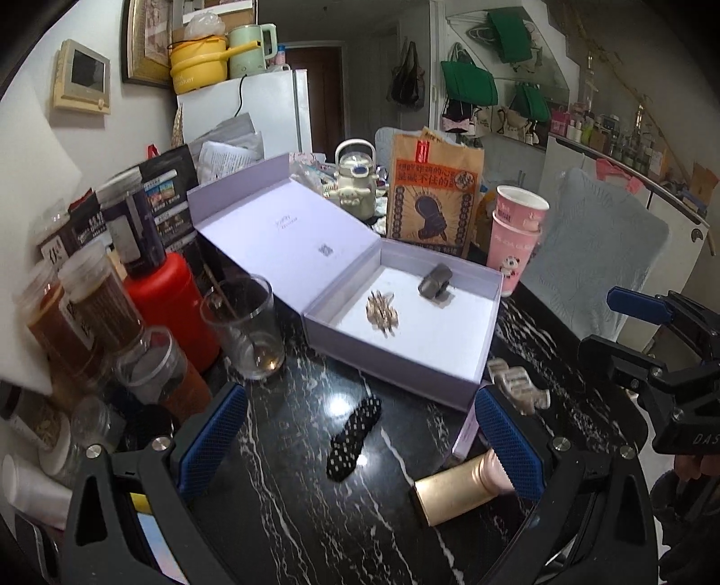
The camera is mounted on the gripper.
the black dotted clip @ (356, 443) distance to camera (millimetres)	259
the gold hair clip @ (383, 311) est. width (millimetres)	42
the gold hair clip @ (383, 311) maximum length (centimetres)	6.6
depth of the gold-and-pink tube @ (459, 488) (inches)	7.7
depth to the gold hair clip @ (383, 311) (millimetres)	391
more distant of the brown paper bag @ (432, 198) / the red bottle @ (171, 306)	brown paper bag
